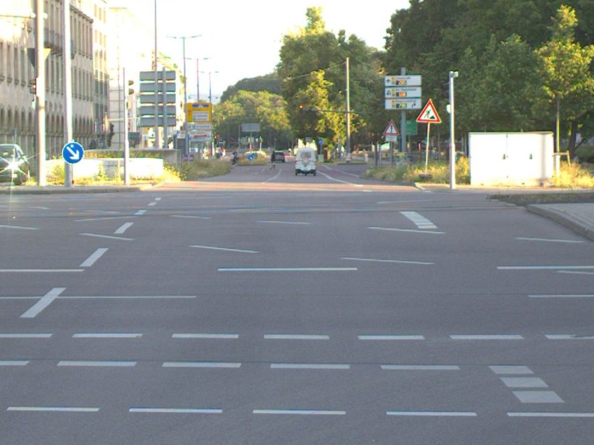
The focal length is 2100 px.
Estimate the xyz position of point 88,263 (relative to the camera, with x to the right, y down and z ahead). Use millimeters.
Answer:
(-2423, 479, 24491)

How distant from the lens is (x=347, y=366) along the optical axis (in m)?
14.5

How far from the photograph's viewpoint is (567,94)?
235ft

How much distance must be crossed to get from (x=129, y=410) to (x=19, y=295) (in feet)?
26.6

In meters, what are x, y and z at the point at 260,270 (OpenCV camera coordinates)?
(-0.40, 0.53, 23.18)

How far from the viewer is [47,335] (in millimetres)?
16347

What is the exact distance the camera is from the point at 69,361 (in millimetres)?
14566

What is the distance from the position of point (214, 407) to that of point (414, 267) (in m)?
11.3

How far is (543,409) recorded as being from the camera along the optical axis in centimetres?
1228

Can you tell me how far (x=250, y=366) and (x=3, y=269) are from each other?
9803 millimetres

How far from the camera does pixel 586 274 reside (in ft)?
73.0

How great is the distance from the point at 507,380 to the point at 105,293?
7161 mm

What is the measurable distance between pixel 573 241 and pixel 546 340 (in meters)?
11.2

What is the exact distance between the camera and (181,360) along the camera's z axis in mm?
14654

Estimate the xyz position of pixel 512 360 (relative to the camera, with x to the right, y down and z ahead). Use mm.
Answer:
(1511, 965, 14820)

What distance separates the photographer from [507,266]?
76.6 ft

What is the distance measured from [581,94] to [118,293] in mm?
53490

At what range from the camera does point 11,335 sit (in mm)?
16315
